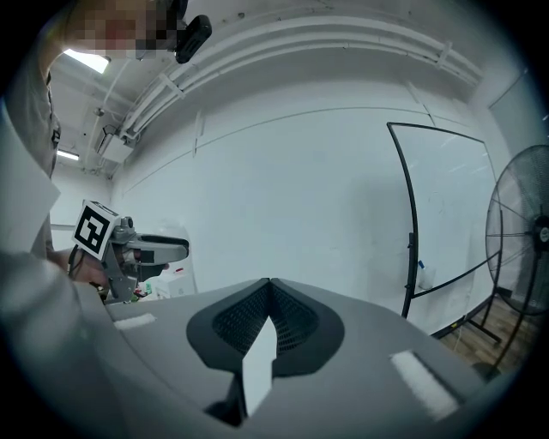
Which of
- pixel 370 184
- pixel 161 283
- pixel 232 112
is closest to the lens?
pixel 370 184

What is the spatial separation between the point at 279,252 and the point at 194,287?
0.961m

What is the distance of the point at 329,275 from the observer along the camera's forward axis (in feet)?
2.509

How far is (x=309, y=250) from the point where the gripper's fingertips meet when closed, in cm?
76.4

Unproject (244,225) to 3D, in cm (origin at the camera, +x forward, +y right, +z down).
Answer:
(96.0, -22.9, 5.3)

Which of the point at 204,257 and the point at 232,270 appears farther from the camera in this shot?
the point at 204,257

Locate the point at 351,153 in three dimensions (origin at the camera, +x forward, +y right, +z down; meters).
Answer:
(0.770, 0.534, -0.447)

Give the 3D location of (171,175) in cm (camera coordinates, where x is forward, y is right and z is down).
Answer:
(129.5, -124.6, -52.1)

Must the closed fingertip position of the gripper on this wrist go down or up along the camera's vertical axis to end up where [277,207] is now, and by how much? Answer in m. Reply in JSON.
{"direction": "up", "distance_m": 0.130}

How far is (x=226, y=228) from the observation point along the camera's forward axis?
1.004 metres

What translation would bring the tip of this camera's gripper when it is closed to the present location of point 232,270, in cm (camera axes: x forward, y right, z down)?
(86.2, -33.2, 36.7)

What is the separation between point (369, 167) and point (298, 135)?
1.835 ft

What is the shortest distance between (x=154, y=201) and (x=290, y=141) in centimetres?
185.0

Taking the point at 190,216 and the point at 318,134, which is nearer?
the point at 318,134

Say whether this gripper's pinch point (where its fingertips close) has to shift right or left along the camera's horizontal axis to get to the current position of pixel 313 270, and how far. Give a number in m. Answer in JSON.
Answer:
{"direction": "right", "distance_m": 0.264}

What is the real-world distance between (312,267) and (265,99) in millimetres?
1553

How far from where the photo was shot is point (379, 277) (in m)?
0.668

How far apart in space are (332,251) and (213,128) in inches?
63.78

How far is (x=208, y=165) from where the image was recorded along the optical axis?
3.664 feet

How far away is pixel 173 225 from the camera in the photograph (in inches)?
41.46

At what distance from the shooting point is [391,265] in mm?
651

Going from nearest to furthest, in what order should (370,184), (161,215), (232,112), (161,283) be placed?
(370,184) → (161,283) → (232,112) → (161,215)

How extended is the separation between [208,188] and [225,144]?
0.443m

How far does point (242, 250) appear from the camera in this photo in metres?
0.952

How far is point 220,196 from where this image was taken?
1041 mm

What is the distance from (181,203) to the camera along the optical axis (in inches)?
46.99

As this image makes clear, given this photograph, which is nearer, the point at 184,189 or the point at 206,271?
the point at 206,271
